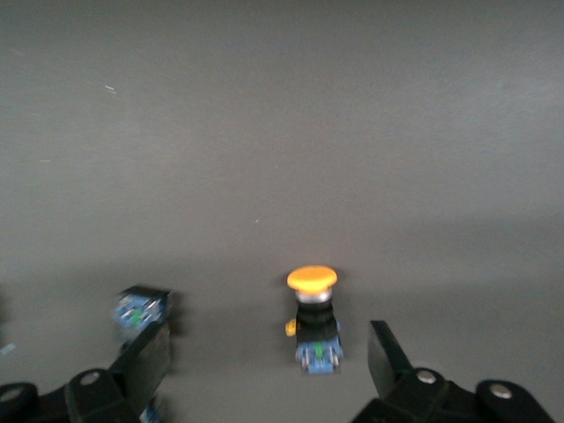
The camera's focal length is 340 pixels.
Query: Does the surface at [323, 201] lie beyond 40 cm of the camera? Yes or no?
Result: No
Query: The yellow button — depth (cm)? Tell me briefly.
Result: From the lens, the yellow button is about 26.4 cm away.
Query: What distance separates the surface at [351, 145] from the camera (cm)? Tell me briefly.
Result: The surface at [351, 145] lies at roughly 27.7 cm from the camera.
